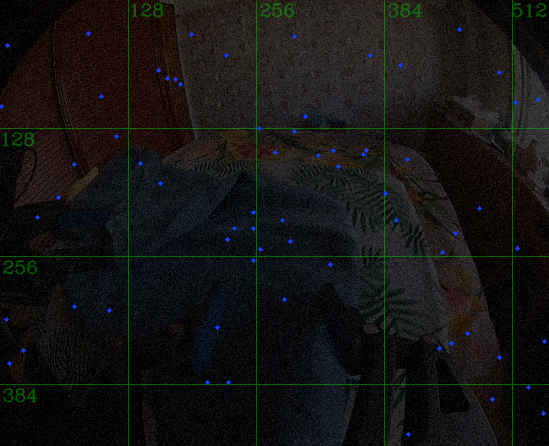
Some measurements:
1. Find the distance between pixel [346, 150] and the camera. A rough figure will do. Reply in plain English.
The estimated depth of pixel [346, 150] from the camera is 1133 mm.
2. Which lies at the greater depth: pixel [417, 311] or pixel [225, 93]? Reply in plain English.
Measured from the camera, the farther of pixel [417, 311] and pixel [225, 93] is pixel [225, 93].
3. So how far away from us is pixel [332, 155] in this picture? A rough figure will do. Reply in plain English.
The depth of pixel [332, 155] is 1072 mm.
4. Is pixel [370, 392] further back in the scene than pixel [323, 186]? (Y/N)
N
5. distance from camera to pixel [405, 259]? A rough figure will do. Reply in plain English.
The estimated depth of pixel [405, 259] from the camera is 224 mm.
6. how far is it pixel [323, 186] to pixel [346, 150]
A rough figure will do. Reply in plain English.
The 3D distance between pixel [323, 186] and pixel [346, 150] comes to 956 mm.
